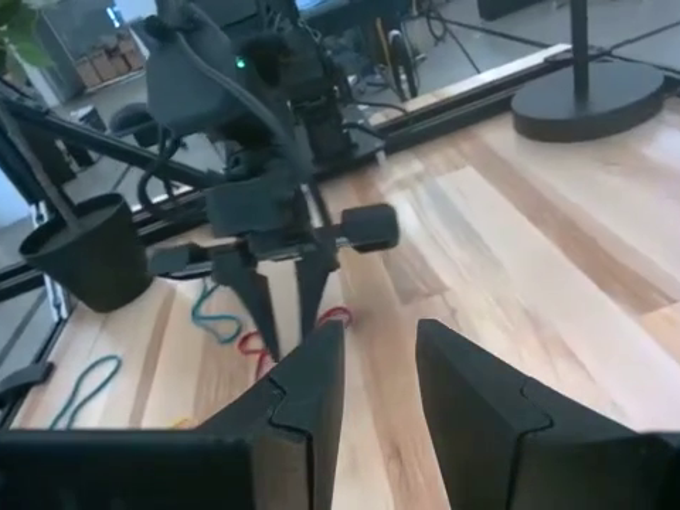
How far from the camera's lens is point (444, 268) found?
1.273ft

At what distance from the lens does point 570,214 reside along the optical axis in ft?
1.28

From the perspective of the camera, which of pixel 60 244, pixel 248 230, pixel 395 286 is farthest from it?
pixel 60 244

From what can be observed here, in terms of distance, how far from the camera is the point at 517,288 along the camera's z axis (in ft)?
1.12

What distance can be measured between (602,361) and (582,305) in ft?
0.16

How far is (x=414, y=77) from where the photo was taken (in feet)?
4.91

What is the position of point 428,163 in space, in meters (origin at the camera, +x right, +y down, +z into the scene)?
(0.106, -0.109, 0.553)

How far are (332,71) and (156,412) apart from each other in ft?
1.37

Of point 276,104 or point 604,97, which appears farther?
point 604,97

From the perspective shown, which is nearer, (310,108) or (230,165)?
(230,165)

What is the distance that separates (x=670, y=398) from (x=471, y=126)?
432 millimetres

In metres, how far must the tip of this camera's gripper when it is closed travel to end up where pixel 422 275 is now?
0.29

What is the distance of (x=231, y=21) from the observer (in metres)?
0.38

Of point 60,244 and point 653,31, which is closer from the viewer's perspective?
point 60,244

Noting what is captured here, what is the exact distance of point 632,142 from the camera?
1.474 feet

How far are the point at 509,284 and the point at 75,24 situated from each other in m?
4.74

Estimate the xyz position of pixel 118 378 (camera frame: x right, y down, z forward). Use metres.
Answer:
(-0.199, 0.111, 0.410)

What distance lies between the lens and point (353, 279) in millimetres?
416

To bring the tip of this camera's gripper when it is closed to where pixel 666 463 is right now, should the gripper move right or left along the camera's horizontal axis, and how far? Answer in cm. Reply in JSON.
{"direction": "right", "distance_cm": 1.6}

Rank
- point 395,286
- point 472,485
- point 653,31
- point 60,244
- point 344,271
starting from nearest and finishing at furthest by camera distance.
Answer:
point 472,485
point 395,286
point 344,271
point 60,244
point 653,31

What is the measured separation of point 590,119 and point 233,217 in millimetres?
379

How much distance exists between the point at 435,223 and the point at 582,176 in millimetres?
142

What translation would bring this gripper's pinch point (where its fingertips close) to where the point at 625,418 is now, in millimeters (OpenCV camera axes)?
(141, 67, 133)

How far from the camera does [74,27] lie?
392.3 centimetres

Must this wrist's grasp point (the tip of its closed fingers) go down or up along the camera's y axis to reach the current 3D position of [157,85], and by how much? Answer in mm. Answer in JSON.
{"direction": "up", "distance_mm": 121}

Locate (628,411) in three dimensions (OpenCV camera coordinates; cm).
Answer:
(15.4, 8.3, 24.4)

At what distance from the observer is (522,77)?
636 millimetres
